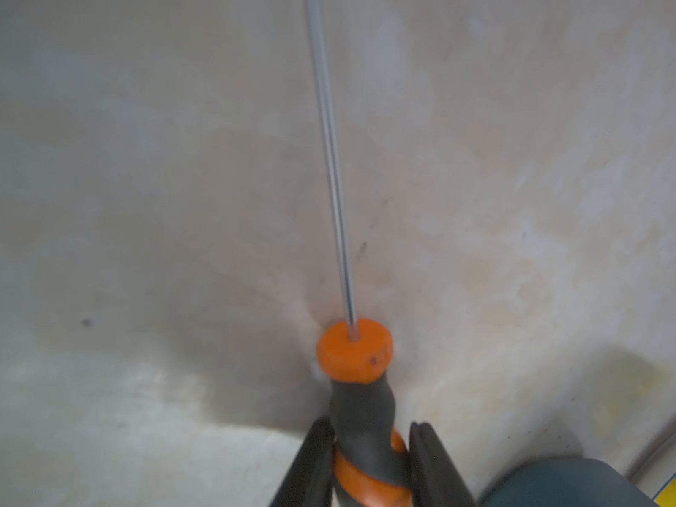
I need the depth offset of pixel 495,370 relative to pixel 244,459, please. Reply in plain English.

Pixel 495,370 sits deeper in the scene than pixel 244,459, by 2.5 cm.

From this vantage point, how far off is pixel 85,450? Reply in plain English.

The estimated depth of pixel 85,450 from the camera is 6.9 cm.

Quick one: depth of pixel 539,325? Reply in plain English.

Pixel 539,325 is at a depth of 10.9 cm.

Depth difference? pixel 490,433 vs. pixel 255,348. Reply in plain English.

From the camera, pixel 490,433 is more distant than pixel 255,348 by 5.4 cm.

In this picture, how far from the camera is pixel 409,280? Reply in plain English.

From the look of it, pixel 409,280 is 8.1 cm from the camera.

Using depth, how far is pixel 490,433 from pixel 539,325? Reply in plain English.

The Euclidean distance from pixel 490,433 to pixel 539,325 measures 5.7 cm.

